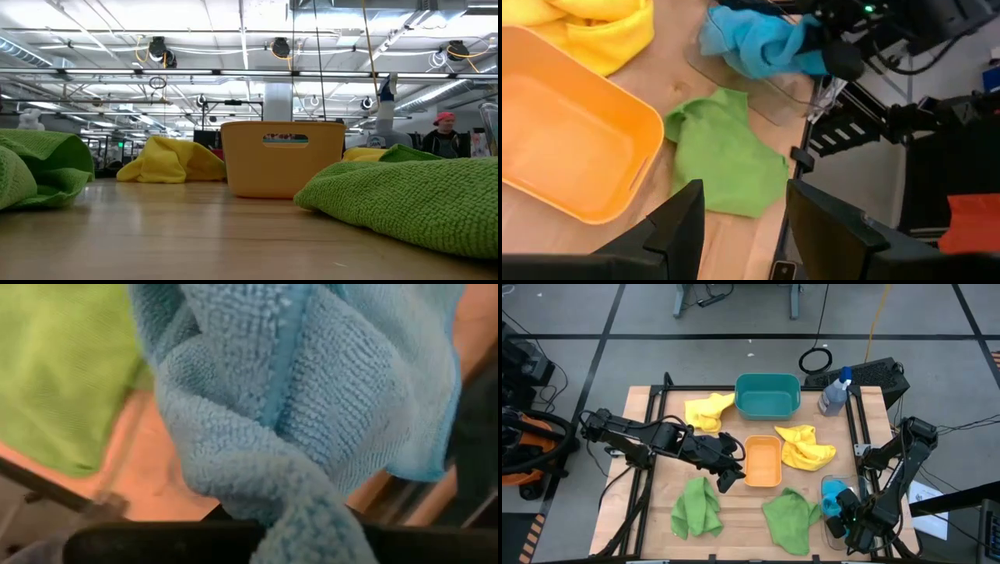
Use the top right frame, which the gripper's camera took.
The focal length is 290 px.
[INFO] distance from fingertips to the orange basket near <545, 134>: 324 mm
